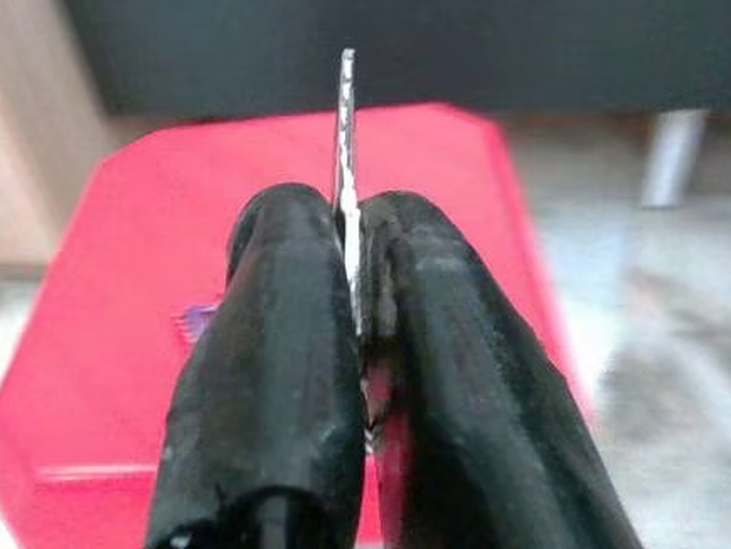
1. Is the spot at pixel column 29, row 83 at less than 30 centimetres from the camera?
No.
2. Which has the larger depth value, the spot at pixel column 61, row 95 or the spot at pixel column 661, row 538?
spot at pixel column 61, row 95
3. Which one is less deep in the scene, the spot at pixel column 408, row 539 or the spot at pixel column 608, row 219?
spot at pixel column 408, row 539
